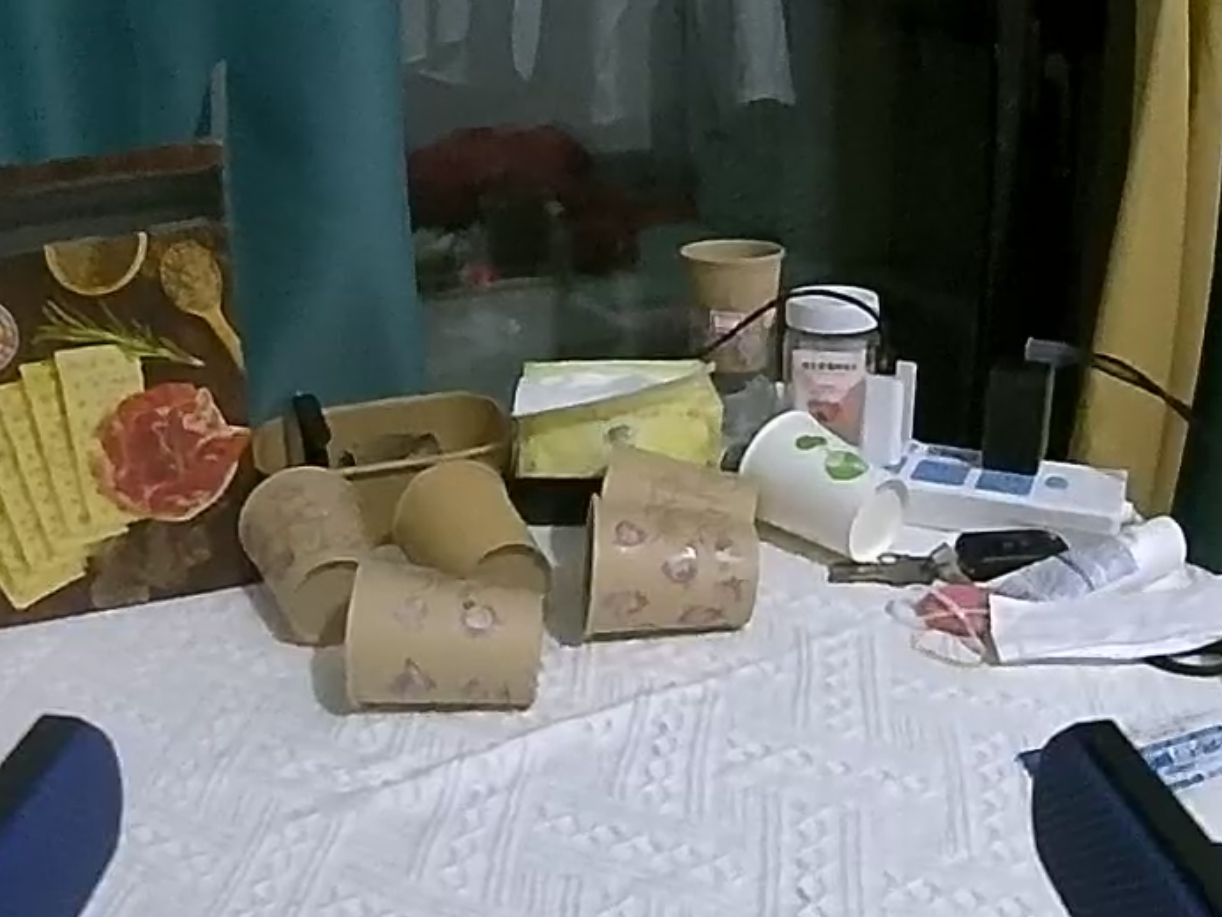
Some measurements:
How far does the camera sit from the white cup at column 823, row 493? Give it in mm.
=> 596 millimeters.
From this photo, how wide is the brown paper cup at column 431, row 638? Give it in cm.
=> 5.9 centimeters.
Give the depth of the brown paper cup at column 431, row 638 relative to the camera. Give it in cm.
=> 46.9 centimeters.
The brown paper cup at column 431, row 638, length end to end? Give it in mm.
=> 87 millimeters.
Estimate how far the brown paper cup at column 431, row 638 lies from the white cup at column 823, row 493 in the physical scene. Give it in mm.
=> 245 millimeters.
